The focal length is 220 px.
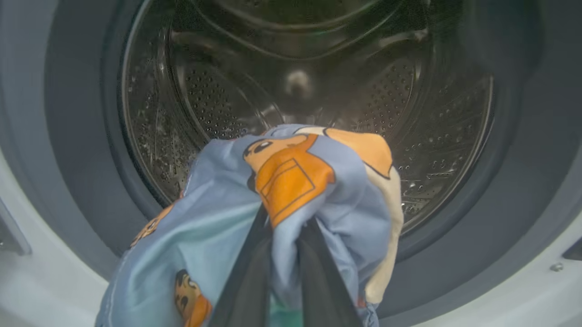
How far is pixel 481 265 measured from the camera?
0.505ft

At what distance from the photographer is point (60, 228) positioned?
12.1cm

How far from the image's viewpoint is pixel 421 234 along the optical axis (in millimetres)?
209

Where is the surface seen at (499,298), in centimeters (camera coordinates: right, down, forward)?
(17.1, 11.3, 17.3)

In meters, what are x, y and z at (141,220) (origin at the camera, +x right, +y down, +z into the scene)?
(-0.137, 0.056, 0.204)

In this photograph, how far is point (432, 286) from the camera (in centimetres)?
17.7

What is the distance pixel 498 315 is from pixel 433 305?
71mm

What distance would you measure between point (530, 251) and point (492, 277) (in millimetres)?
31

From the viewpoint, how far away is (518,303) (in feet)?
0.576

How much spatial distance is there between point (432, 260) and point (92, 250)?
253mm

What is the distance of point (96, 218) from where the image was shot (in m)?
0.148

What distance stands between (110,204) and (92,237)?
33mm

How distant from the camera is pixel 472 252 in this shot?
0.530ft

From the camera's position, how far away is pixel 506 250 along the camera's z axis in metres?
0.141
